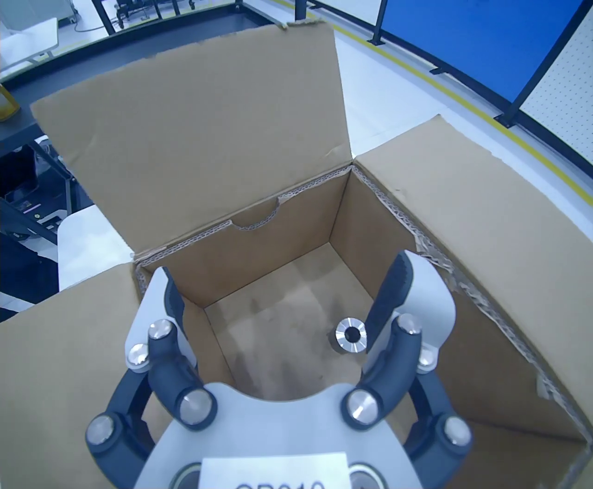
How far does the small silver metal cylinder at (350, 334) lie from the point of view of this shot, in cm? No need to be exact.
The small silver metal cylinder at (350, 334) is at a depth of 27 cm.
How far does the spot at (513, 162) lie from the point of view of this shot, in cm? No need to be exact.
The spot at (513, 162) is at a depth of 134 cm.
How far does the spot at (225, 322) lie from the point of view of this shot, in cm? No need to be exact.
The spot at (225, 322) is at a depth of 31 cm.
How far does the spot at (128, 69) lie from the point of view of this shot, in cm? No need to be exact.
The spot at (128, 69) is at a depth of 14 cm.
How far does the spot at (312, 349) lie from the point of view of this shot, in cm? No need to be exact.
The spot at (312, 349) is at a depth of 29 cm.
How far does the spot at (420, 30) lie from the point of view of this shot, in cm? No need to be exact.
The spot at (420, 30) is at a depth of 172 cm.
